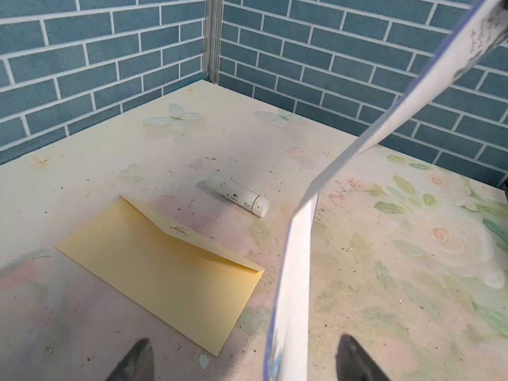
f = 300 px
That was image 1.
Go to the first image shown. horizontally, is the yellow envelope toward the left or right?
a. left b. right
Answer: a
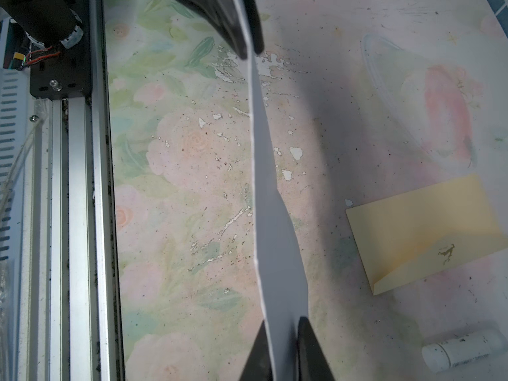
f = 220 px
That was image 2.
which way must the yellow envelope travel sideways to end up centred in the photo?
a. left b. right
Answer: a
